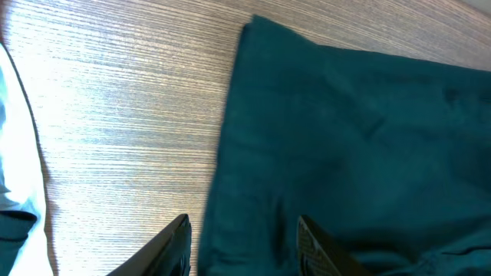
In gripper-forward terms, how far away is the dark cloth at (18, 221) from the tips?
~6.3 centimeters
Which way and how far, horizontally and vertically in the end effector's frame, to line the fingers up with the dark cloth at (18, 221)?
left by 16.4 centimeters, then down by 6.0 centimeters
